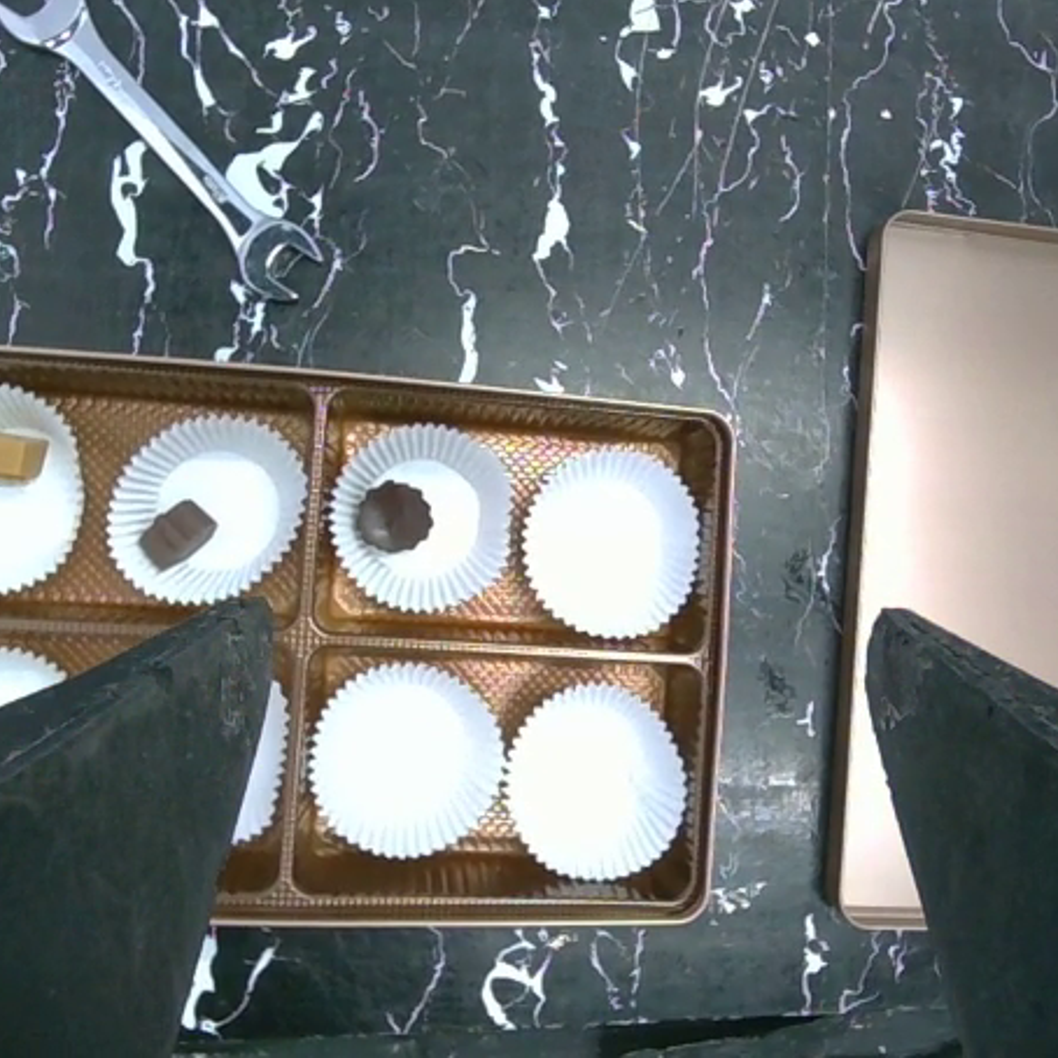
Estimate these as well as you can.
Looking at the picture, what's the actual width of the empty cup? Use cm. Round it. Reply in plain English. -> Around 7 cm across.
